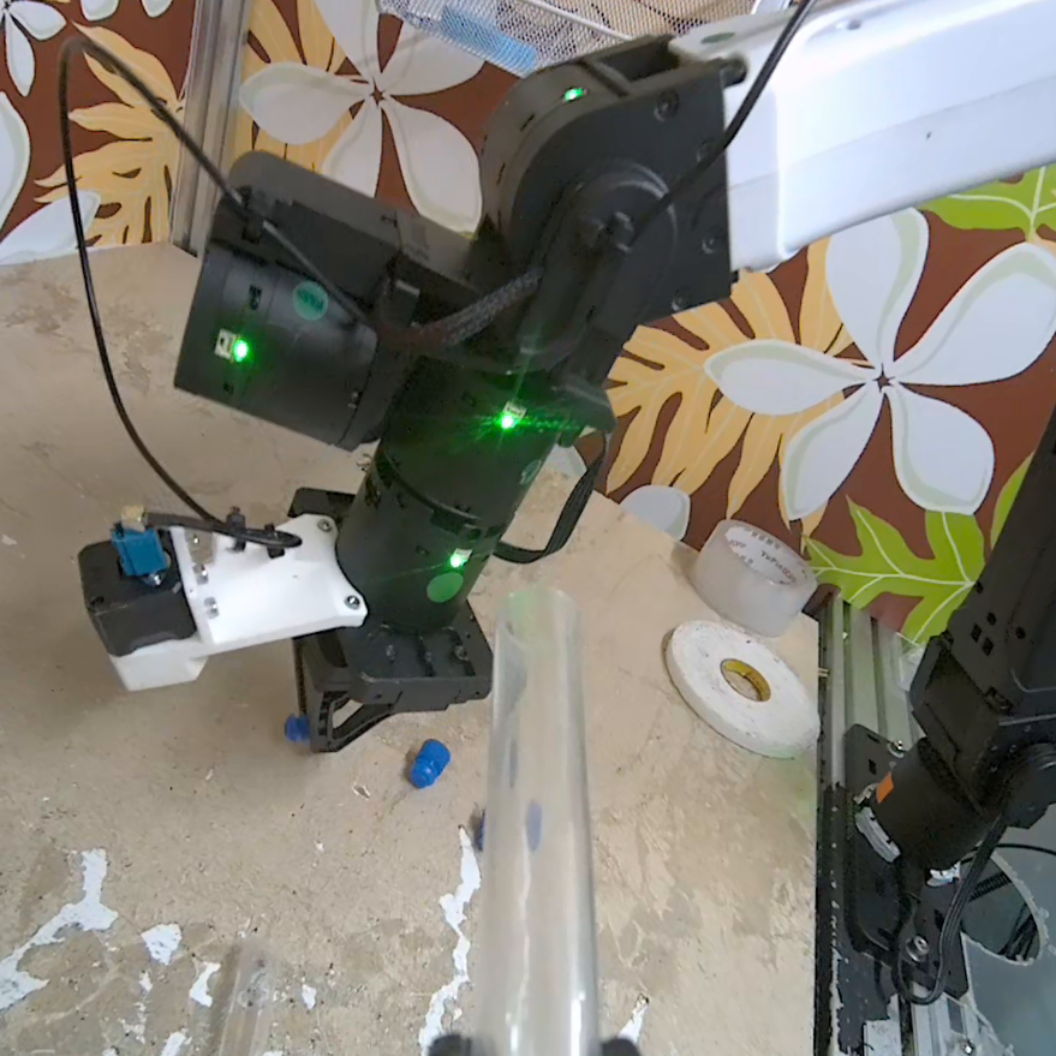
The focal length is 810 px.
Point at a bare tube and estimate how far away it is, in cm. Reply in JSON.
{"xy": [531, 986], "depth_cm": 8.7}
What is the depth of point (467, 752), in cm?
44.4
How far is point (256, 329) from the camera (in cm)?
23.4
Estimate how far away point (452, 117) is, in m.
0.710
